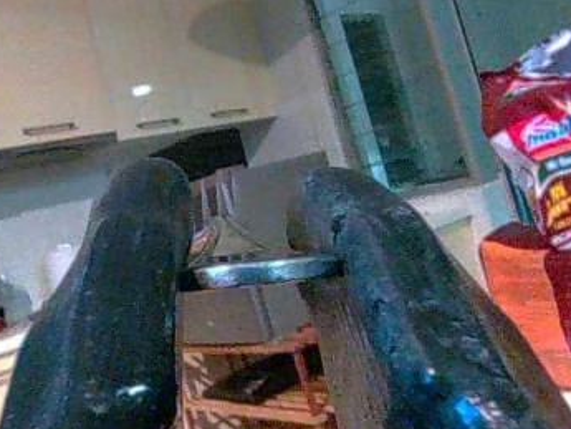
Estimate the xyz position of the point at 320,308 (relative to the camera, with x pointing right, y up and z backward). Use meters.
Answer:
(0.004, -0.012, -0.092)

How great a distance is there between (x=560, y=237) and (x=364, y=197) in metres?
0.495

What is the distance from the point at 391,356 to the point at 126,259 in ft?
0.089

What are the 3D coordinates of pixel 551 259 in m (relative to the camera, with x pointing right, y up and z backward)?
(0.200, -0.032, -0.547)

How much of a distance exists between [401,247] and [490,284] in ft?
1.801

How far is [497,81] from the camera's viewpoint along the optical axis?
1.892ft

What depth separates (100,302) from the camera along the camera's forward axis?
0.205 feet

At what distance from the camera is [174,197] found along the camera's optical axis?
0.084m

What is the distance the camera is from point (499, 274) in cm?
58.9

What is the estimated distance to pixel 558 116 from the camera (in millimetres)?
520

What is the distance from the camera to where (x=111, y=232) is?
7.2 cm

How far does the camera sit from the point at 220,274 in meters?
0.076

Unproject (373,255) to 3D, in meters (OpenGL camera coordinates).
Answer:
(0.009, -0.004, -0.074)

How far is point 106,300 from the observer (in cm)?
6.3

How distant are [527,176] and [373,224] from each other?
52.2 centimetres

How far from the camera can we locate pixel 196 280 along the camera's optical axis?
0.075 m
